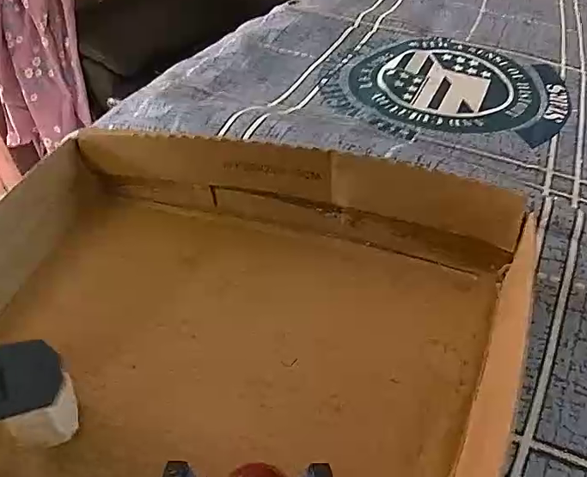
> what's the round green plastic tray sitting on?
The tray is actually a brown cardboard one with straight sides, and it's on a blue-grey patterned cloth.
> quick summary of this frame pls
An open, shallow cardboard box with a dark-topped, pale-sided object in it rests on a plaid printed cloth, with pink floral fabric in the background and gripper tips at the bottom edge.
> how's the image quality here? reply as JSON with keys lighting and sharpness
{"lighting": "adequate, somewhat uneven", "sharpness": "slightly soft"}
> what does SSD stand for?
Solid-state drive
> how far away is the point at (10, 15) from the camera in this shot
Give it in cm. Number only.
109.8
